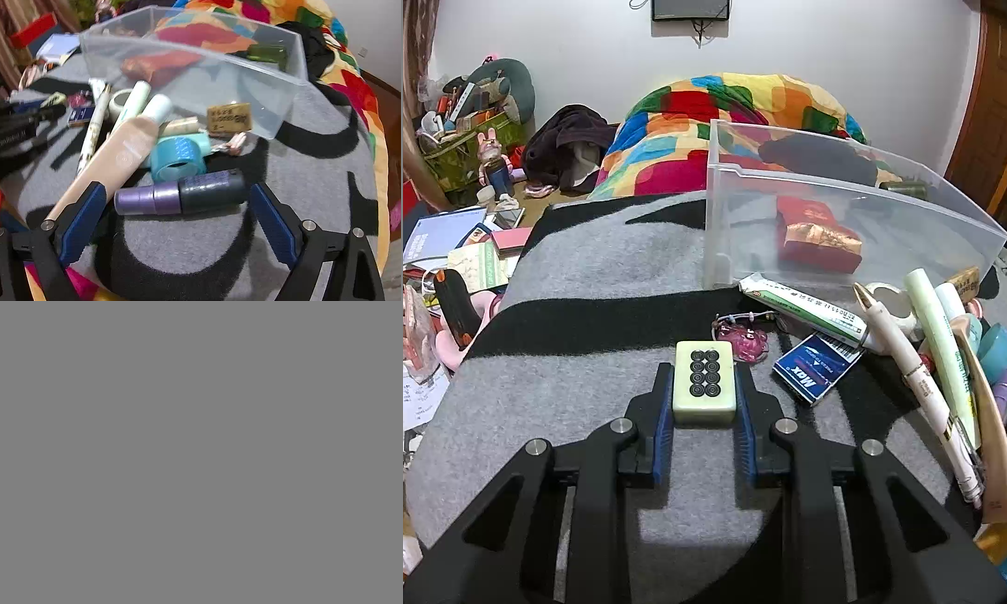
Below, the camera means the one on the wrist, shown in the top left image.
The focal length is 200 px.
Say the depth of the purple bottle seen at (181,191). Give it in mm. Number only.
118

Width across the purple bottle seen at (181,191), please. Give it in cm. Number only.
2.2

